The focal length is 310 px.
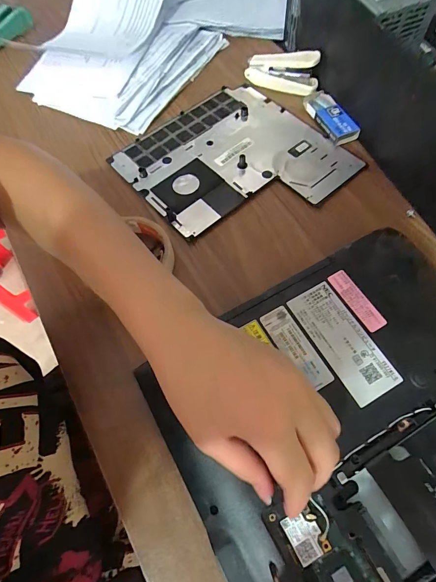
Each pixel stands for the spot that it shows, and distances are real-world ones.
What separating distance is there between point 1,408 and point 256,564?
7.41 inches

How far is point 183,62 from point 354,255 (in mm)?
366

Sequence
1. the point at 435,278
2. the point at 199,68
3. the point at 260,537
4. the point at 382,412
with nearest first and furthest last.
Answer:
the point at 260,537 → the point at 382,412 → the point at 435,278 → the point at 199,68

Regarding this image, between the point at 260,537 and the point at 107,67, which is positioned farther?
the point at 107,67

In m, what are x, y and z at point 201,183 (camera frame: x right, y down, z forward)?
(-0.017, -0.118, 0.359)

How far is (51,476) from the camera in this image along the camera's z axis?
208 millimetres

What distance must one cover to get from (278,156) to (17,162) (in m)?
0.258

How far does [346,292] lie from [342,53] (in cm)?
29.6

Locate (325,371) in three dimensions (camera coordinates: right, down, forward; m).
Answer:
(0.081, 0.061, 0.226)

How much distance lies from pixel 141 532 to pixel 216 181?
33.6 centimetres

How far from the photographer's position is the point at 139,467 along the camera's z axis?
0.788 ft

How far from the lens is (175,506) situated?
0.737ft

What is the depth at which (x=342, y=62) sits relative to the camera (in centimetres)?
37.6

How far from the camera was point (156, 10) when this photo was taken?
47.8 cm

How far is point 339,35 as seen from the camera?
1.182 ft

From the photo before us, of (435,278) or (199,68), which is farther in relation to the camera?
(199,68)

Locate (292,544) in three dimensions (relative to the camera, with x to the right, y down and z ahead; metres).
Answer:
(0.048, 0.164, 0.187)

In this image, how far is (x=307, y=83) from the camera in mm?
408

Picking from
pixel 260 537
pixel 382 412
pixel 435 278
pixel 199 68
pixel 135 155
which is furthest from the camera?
pixel 199 68

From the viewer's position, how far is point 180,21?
0.483m

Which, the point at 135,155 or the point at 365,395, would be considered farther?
the point at 135,155

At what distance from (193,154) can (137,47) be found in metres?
0.203

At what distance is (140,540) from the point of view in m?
0.216
